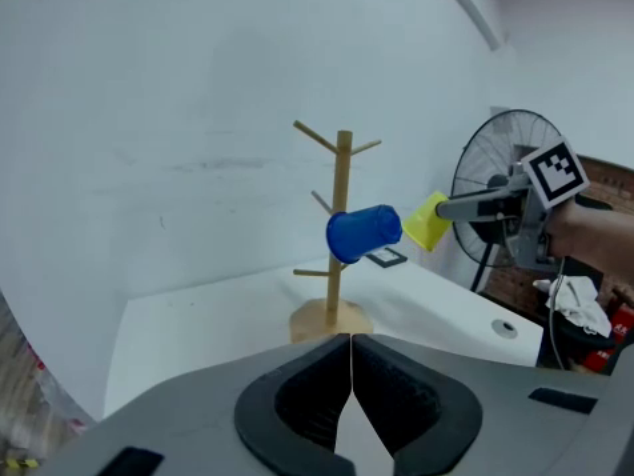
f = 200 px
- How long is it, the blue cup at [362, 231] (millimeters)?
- 92 mm
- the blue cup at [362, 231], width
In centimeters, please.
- 4.9 cm
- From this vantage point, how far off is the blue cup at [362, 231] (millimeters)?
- 230 mm
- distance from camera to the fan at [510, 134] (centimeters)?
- 71.3 cm
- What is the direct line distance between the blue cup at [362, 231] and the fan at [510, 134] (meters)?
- 1.000 m
